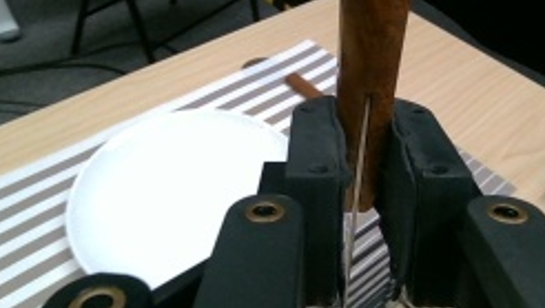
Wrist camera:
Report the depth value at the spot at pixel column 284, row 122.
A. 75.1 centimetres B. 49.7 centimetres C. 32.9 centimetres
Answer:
B. 49.7 centimetres
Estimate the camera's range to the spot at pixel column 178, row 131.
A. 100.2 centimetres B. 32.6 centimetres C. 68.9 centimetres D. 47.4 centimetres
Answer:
D. 47.4 centimetres
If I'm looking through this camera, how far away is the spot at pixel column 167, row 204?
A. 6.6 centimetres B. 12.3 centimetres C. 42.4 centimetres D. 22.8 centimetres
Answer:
C. 42.4 centimetres
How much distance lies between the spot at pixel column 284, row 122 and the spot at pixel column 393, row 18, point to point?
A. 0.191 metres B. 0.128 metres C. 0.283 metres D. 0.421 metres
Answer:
D. 0.421 metres
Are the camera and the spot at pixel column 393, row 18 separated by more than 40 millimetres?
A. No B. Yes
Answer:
B. Yes
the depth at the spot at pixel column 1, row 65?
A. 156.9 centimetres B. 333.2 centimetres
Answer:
A. 156.9 centimetres
